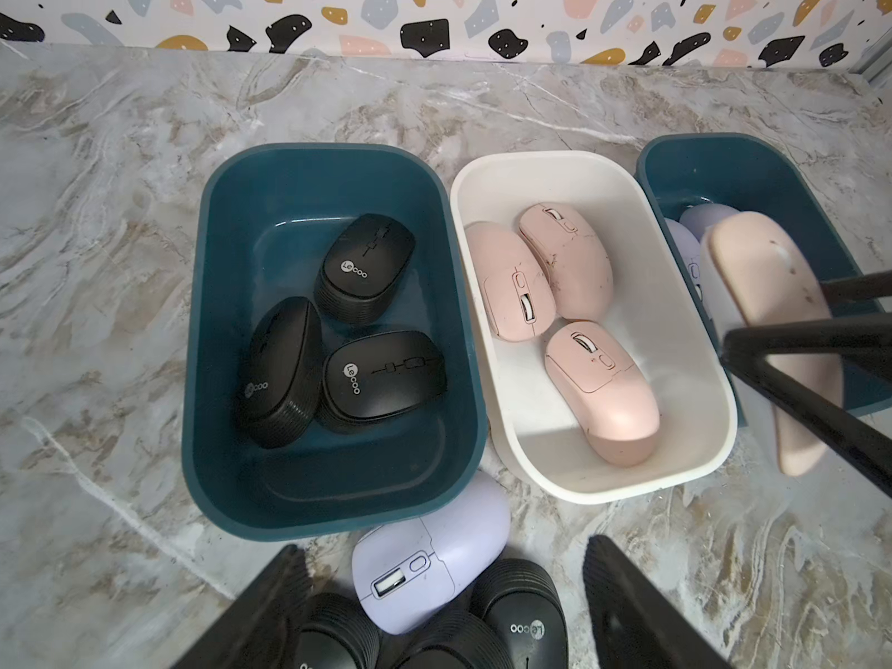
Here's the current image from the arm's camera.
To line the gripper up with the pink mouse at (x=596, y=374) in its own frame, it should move 11.4 centimeters to the right and 5.2 centimeters down.
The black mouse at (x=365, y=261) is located 22.3 centimeters from the end effector's fingertips.
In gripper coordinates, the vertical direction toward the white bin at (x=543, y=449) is down.
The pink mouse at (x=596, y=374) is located 21.4 centimeters from the end effector's fingertips.
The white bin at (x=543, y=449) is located 20.5 centimeters from the end effector's fingertips.
